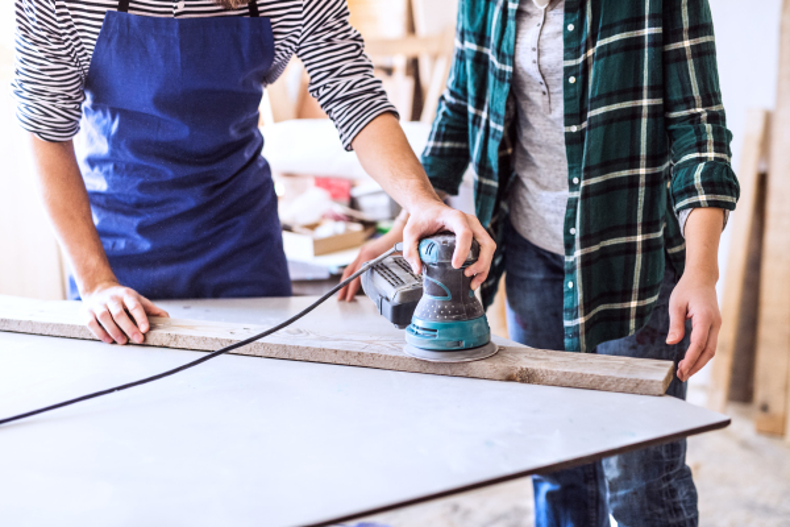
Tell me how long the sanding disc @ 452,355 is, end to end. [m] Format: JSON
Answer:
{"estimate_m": 0.12}
